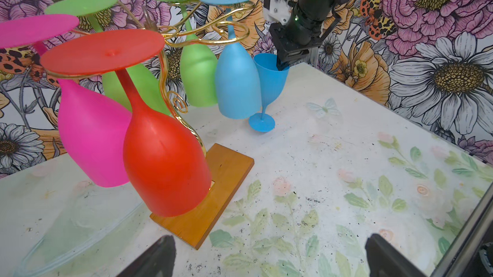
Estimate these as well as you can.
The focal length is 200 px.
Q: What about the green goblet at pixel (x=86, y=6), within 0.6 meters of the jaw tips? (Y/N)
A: Y.
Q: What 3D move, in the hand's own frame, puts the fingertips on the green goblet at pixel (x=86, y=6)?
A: Left by 0.216 meters / up by 0.110 meters / forward by 0.214 meters.
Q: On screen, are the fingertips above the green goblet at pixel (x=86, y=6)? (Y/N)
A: N.
